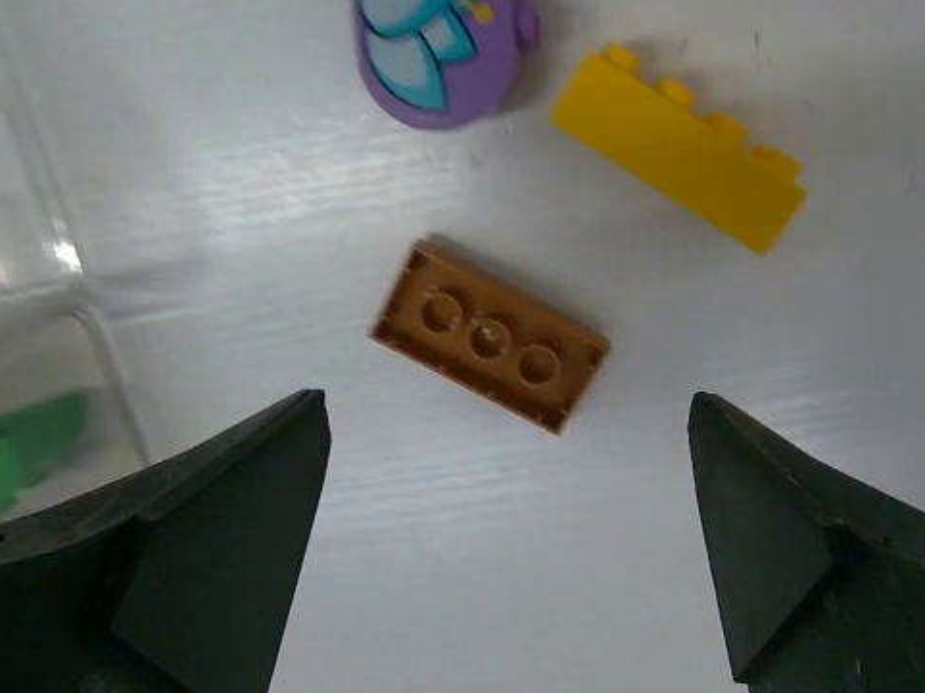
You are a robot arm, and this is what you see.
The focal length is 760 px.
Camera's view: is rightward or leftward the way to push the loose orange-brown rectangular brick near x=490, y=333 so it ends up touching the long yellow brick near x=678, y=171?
rightward
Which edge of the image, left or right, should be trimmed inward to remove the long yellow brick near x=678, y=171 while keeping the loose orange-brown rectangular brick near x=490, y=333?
right
